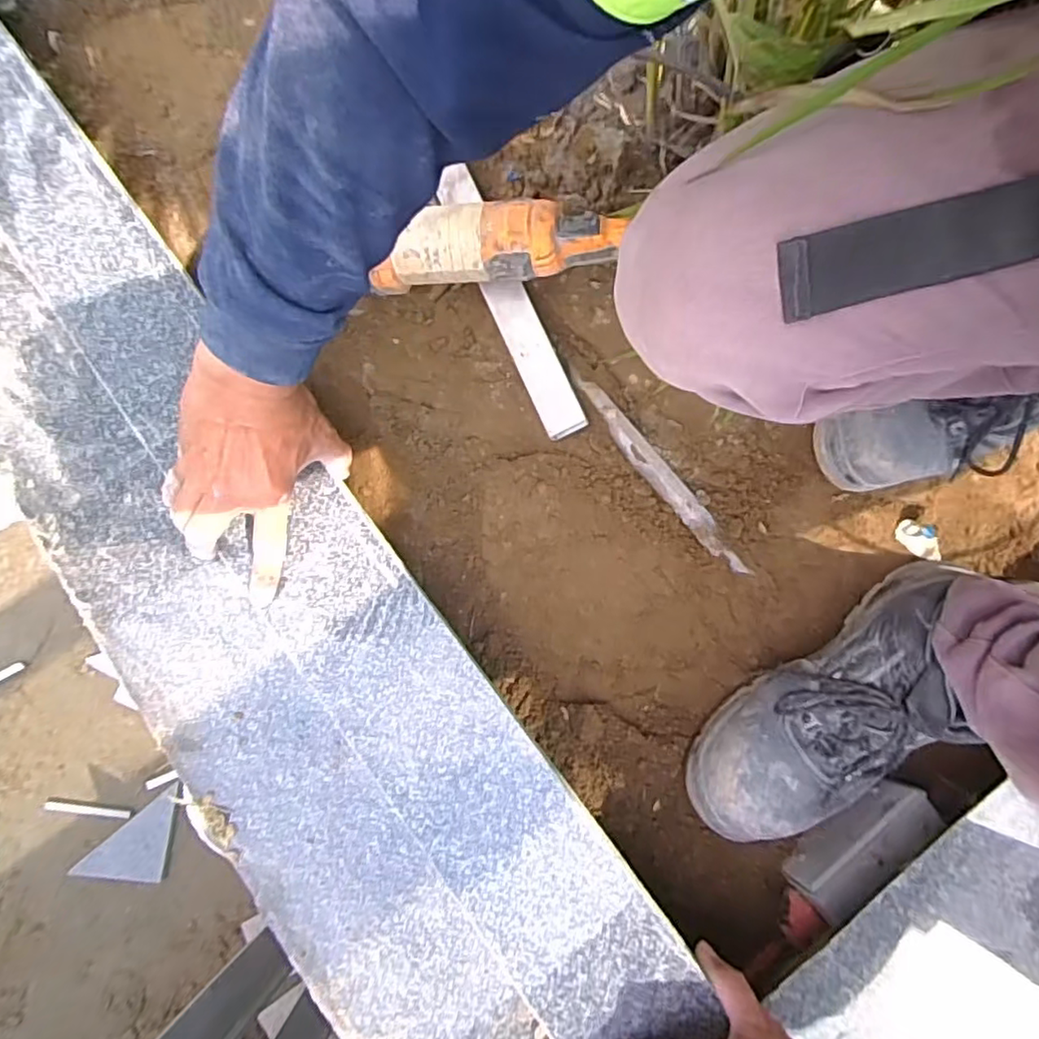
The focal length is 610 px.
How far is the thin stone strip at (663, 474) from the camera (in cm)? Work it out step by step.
Edges: (573, 375), (748, 575)
True span ≈ 25.2 cm
Span in pixels = √((748 - 573)² + (575 - 375)²) = 266 px
Depth = focal length · true span / span in pixels = 610 · 25.2 / 266 = 57.8 cm
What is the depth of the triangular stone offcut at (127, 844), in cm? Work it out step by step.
Edges: (68, 875), (177, 782)
True span ≈ 33.6 cm
Span in pixels = √((177 - 68)² + (875 - 782)²) = 143 px
Depth = focal length · true span / span in pixels = 610 · 33.6 / 143 = 143.3 cm
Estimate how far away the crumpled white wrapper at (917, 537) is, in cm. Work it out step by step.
Edges: (895, 539), (938, 539)
True span ≈ 4.0 cm
Span in pixels = 938 - 895 = 43 px
Depth = focal length · true span / span in pixels = 610 · 4.0 / 43 = 56.7 cm
